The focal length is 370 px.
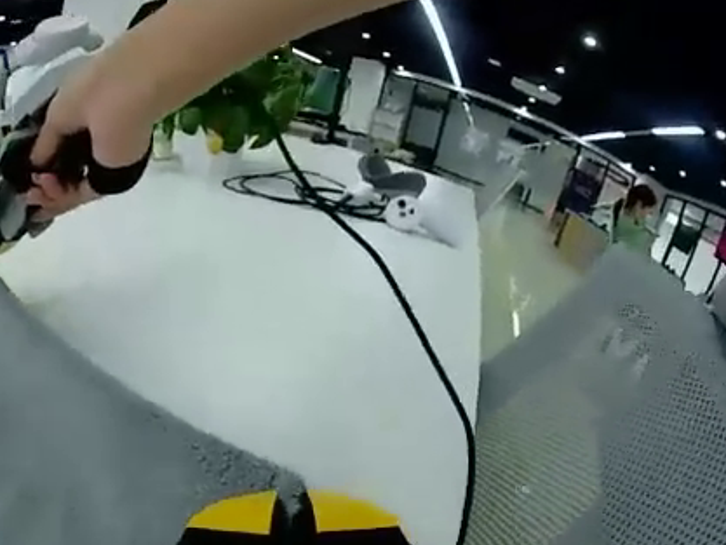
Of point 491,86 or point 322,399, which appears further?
point 491,86

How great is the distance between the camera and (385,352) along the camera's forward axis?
293 mm

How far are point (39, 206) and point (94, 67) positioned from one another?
0.104 m

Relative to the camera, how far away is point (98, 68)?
0.126m

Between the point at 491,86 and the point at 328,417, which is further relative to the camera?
the point at 491,86

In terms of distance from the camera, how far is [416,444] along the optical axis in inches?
8.33

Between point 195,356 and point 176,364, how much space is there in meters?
0.016

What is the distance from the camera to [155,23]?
120 millimetres

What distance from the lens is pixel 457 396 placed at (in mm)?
268

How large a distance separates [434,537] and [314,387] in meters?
0.124

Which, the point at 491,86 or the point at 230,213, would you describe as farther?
the point at 491,86

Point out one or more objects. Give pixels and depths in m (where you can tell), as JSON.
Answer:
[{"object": "black cable", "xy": [410, 317]}, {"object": "plant", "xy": [242, 101], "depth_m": 0.601}, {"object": "grey mesh chair", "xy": [634, 476]}, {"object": "white table", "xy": [216, 319], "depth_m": 0.266}]

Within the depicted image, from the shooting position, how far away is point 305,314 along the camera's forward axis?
309mm

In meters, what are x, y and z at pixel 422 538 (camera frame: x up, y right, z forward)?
(-0.132, 0.036, 0.150)

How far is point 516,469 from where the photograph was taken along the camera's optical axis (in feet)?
0.626

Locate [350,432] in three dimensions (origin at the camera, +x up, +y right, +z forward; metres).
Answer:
(-0.095, -0.006, 0.206)

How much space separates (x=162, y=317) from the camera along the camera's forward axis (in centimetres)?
24.7

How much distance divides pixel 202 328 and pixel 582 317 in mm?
295
